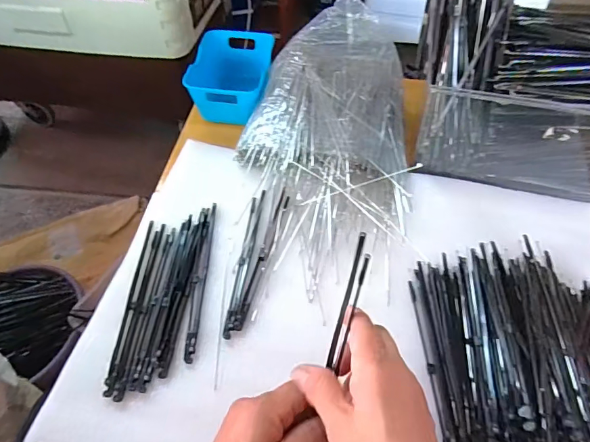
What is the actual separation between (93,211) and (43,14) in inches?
18.27

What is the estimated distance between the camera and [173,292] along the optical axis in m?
0.43

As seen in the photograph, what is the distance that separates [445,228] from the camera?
0.48 meters

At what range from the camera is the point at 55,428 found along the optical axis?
13.69 inches

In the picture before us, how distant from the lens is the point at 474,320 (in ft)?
1.29

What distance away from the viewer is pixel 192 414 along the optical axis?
36.5cm

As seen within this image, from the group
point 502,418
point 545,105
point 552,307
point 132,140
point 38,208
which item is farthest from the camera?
point 132,140

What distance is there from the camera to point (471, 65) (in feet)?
1.56

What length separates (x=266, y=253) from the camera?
46.0cm

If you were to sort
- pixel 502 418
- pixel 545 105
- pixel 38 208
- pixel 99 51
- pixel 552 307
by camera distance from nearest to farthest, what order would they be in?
pixel 502 418 → pixel 552 307 → pixel 545 105 → pixel 99 51 → pixel 38 208

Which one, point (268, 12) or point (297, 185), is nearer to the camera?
point (297, 185)

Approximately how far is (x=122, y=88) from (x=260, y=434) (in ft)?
3.71

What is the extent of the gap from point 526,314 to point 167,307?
33.4 centimetres

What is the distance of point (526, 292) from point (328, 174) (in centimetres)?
23.3

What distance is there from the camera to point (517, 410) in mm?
323

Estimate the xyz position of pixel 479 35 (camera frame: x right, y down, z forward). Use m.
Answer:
(0.202, -0.204, 0.467)

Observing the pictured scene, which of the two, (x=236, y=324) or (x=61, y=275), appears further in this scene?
(x=61, y=275)

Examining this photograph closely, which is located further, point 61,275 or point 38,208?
point 38,208

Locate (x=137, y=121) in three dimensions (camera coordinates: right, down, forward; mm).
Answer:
(-467, -296, 1263)

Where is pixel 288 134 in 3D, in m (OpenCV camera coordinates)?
(-0.008, -0.105, 0.517)

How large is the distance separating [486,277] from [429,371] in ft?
0.36

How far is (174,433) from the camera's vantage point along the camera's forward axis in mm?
356

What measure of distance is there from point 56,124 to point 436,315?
4.373ft
